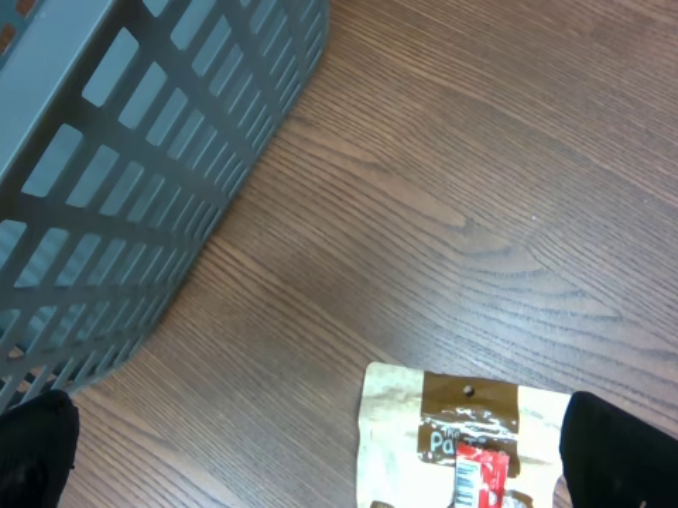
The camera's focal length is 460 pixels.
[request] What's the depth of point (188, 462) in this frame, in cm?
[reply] 36.8 centimetres
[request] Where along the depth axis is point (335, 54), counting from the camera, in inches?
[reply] 15.5 inches
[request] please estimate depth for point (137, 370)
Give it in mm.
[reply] 378 millimetres
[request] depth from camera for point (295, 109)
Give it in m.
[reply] 0.390 metres
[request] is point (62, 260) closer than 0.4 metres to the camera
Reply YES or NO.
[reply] YES
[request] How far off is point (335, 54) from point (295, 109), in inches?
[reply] 2.3 inches
